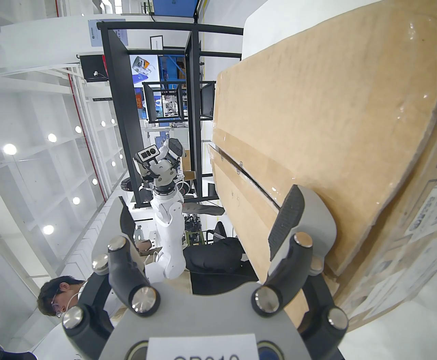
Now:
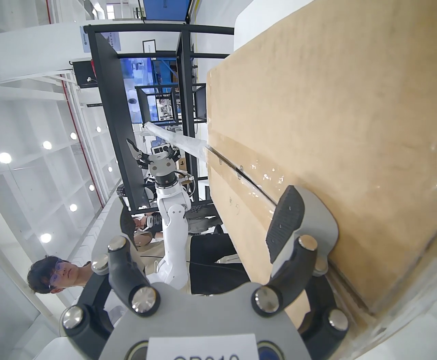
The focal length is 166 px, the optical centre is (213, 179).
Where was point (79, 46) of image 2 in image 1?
[86, 39]
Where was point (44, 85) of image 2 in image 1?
[51, 78]
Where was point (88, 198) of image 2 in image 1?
[91, 192]
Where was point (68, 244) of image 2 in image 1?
[70, 236]
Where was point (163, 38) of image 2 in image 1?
[170, 33]
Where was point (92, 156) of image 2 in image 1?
[96, 151]
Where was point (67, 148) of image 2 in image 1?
[71, 142]
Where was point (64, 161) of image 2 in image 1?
[68, 154]
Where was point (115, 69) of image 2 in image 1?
[125, 65]
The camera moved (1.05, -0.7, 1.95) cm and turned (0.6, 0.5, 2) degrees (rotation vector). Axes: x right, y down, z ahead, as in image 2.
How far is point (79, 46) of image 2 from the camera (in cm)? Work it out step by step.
In image 1: (86, 39)
Lens distortion: too large to triangulate
Depth by eye ≈ 279.8 cm
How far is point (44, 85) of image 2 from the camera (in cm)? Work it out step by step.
In image 1: (51, 78)
Lens distortion: too large to triangulate
Depth by eye ≈ 363.4 cm
